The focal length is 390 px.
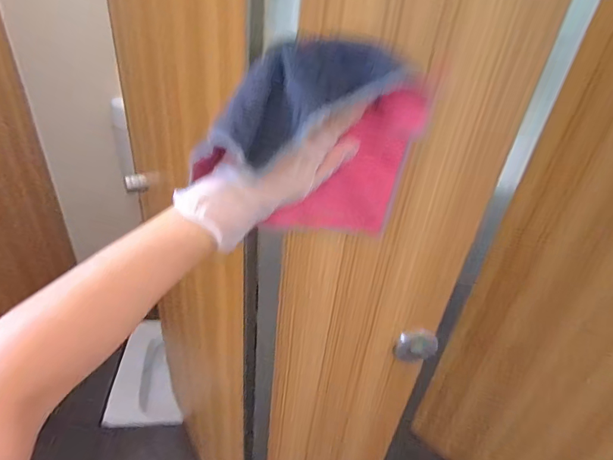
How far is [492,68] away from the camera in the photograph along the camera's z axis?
330 millimetres

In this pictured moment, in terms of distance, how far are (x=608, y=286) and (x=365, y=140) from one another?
2.400 ft

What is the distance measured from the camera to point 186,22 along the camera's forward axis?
737 mm

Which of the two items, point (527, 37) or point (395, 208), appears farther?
point (395, 208)

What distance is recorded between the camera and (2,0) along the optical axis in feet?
3.66

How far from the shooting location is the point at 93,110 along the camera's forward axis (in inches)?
59.57

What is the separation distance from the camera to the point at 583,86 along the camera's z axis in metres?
0.70

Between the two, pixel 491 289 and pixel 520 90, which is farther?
pixel 491 289

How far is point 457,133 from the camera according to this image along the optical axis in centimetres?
36.3

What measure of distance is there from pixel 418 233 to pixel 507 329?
2.294 ft

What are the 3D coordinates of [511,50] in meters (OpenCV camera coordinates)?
(0.171, -0.150, 0.324)

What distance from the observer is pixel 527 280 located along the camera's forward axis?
0.88 m

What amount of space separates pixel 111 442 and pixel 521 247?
1270 millimetres

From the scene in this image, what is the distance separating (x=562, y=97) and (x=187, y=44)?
0.72 metres

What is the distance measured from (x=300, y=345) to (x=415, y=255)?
186 millimetres

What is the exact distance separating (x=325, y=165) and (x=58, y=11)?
4.622ft

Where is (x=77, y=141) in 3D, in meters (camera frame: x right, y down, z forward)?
(-0.890, -0.344, 1.510)

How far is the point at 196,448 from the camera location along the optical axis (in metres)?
1.20

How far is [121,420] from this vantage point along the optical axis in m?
1.29

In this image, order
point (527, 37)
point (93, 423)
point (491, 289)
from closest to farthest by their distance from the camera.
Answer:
point (527, 37)
point (491, 289)
point (93, 423)

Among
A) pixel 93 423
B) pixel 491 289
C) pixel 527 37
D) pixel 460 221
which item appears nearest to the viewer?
pixel 527 37

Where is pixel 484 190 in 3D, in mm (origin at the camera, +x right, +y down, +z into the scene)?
(184, -41, 400)

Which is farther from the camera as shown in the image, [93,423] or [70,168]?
[70,168]
